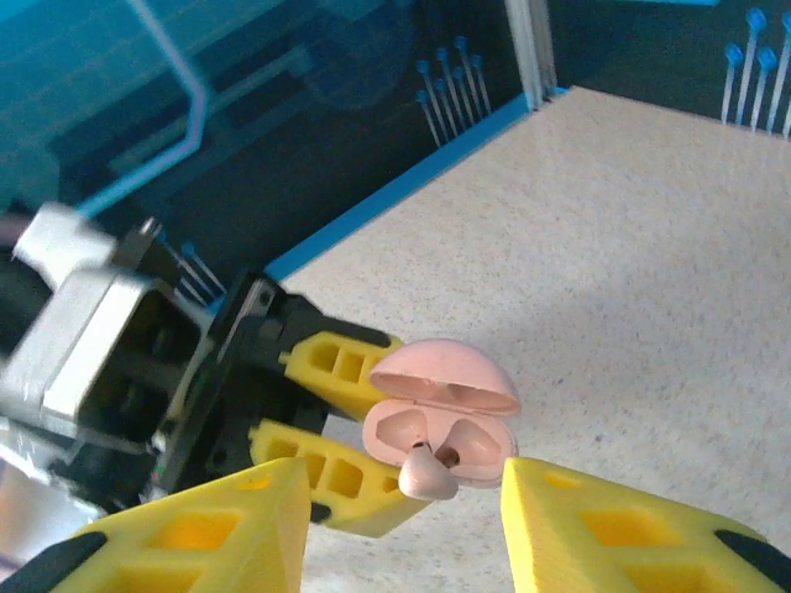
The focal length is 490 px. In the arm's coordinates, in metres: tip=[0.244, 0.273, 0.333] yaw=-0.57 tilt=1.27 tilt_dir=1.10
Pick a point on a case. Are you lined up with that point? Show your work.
Case: at (476, 442)
Where the gripper would land, going straight down: below the picture
Gap right in the picture ≈ 0.006 m
Gap up in the picture ≈ 0.033 m
Picture right, in the arm's axes = (cos(yaw), sin(yaw)) = (cos(-0.57), sin(-0.57)) = (0.842, -0.540)
Picture up, in the arm's axes = (-sin(yaw), cos(yaw)) = (0.540, 0.842)
Move = gap right × picture right + gap up × picture up = 0.006 × (0.842, -0.540) + 0.033 × (0.540, 0.842) = (0.023, 0.025) m
Goal = tip + move = (0.244, 0.273) + (0.023, 0.025) = (0.267, 0.298) m
Distance to move = √(0.023² + 0.025²) = 0.034 m
Lined up (within 0.02 m)? 0.034 ≥ 0.02, so no
